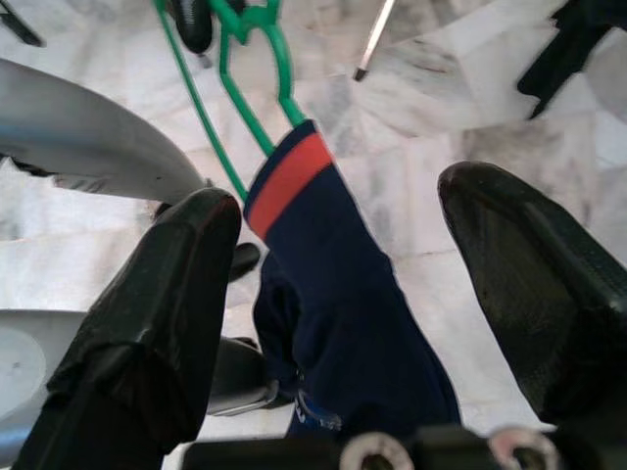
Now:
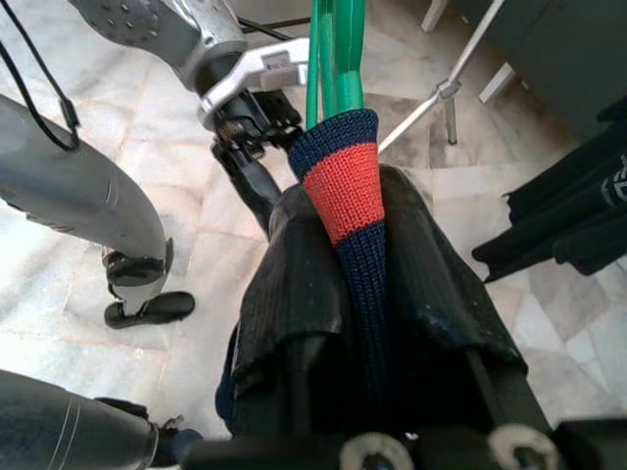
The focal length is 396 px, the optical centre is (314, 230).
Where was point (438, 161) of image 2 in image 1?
[446, 16]
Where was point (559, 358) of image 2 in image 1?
out of view
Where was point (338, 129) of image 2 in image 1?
moved
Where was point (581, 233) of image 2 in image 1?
out of view
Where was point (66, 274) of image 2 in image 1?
hidden
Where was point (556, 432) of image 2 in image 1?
on the gripper
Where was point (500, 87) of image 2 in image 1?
out of view
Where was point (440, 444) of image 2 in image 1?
on the gripper
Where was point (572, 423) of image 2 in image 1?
on the gripper
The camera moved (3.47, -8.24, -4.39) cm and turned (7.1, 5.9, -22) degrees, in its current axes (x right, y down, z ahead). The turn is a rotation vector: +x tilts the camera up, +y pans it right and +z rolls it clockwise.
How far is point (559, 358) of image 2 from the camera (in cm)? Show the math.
Same point in image 1: out of view, so can't triangulate
Estimated depth ≈ 102.1 cm
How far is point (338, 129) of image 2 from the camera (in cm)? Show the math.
Same point in image 1: it moved, so can't triangulate
Estimated depth ≈ 6.4 cm
